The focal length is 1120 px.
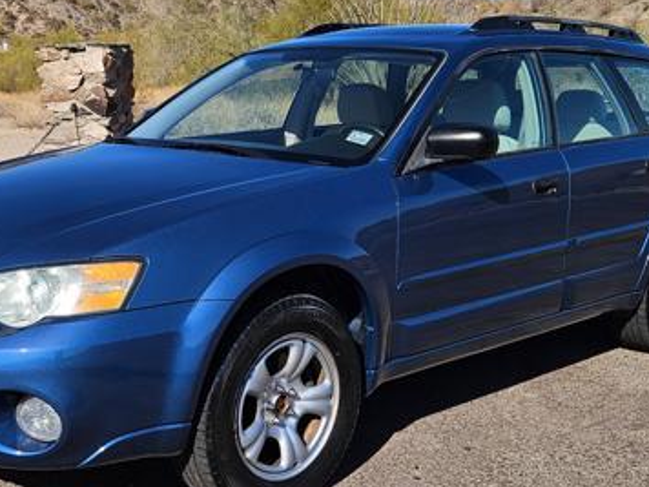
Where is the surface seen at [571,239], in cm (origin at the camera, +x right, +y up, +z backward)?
(112, 2, -511)

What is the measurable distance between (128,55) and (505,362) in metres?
13.3

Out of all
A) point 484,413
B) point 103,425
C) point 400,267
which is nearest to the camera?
point 103,425

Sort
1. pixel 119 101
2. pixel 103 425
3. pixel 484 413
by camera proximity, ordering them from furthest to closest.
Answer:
pixel 119 101 → pixel 484 413 → pixel 103 425

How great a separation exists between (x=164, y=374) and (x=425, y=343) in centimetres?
134

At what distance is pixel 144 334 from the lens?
3.43 m

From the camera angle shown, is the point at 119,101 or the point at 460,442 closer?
the point at 460,442

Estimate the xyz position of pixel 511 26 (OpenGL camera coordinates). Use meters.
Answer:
(0.89, 1.04, -5.36)

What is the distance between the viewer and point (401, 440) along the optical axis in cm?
472

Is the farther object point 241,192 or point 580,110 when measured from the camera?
point 580,110

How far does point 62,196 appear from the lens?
3.97 metres

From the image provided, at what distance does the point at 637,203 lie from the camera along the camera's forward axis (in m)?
5.57

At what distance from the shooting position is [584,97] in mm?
5447

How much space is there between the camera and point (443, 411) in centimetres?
512

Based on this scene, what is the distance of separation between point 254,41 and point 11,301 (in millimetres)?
23608

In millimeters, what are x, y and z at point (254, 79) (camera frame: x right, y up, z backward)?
(-339, 792, -5368)

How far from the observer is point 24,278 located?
3.46 metres

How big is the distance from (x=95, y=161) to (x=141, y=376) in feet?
4.62

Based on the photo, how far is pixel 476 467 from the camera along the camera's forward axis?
14.5 ft

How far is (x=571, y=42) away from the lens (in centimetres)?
548

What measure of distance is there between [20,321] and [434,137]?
1766 mm

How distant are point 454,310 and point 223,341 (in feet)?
3.97

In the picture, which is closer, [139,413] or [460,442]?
[139,413]
